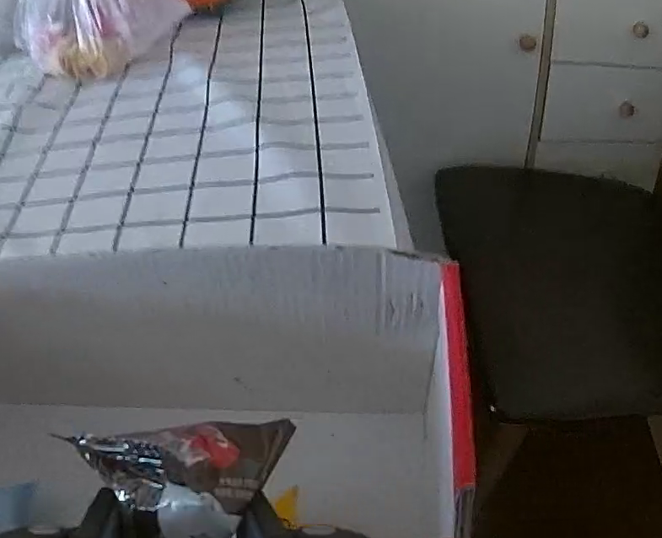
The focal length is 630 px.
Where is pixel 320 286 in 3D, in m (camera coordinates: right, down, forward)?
(-0.004, 0.007, 0.252)

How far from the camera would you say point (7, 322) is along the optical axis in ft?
0.88

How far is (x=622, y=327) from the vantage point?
755mm

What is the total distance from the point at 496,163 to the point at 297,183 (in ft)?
1.96

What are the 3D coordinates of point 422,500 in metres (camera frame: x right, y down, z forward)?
(0.046, 0.104, 0.275)

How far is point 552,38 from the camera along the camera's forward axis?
0.80 meters

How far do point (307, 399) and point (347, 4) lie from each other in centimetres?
60.2

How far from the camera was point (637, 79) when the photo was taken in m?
0.84

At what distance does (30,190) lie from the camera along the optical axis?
46.6 centimetres

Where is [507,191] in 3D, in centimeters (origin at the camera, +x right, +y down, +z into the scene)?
(27.1, -12.0, 92.7)

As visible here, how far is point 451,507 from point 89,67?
1.819 ft

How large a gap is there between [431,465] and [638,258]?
724 mm

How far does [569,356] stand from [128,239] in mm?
545

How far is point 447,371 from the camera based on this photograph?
213 millimetres

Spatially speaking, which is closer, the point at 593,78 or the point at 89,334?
the point at 89,334

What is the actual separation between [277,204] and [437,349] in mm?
202

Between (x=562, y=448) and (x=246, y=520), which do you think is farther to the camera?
(x=562, y=448)

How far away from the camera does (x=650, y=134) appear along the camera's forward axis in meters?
0.91

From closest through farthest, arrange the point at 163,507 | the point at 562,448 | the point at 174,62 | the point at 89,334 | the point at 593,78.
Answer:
the point at 163,507
the point at 89,334
the point at 174,62
the point at 593,78
the point at 562,448

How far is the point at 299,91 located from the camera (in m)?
0.54

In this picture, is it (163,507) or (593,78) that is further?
(593,78)

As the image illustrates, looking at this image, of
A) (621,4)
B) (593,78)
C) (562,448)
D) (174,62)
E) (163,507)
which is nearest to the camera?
(163,507)

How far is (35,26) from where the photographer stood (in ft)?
1.93
